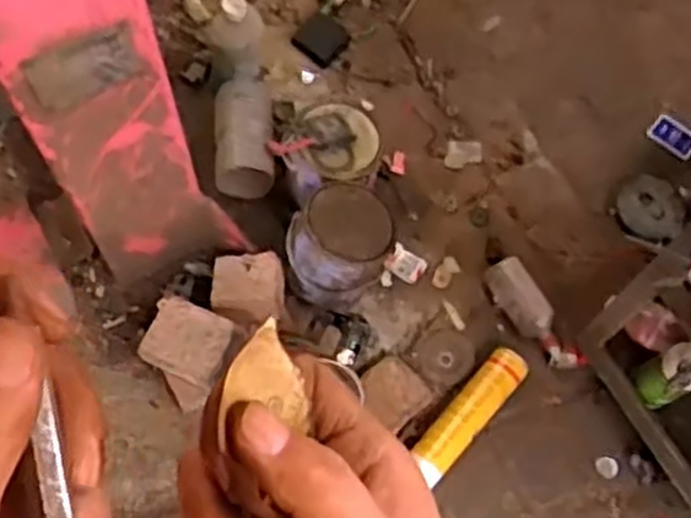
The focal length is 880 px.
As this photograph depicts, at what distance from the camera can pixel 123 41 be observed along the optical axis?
95.7 centimetres

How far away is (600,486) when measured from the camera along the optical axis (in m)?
1.415

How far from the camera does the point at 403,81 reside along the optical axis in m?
1.653

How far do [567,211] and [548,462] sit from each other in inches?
17.11

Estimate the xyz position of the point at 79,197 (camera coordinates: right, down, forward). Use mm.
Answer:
(-369, -82, 1208)

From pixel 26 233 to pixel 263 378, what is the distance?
135.0 centimetres

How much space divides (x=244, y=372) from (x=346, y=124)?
1255 mm

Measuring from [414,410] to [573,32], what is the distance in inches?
31.90

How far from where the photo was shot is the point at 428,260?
1.557 meters

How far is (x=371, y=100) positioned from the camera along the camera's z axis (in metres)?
1.662

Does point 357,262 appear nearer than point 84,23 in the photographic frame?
No

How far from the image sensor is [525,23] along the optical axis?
173.4cm

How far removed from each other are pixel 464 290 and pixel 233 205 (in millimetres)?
427

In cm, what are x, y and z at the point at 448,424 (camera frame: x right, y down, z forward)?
(16.7, 27.4, 142.4)

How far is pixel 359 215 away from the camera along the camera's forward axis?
1.409 m

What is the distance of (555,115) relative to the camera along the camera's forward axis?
1.635 meters

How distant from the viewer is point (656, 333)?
1.346 m

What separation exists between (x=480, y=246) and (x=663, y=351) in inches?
14.69

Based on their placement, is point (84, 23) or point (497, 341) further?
point (497, 341)

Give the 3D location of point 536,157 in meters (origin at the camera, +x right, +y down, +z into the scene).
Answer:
(0.347, -0.179, 1.645)
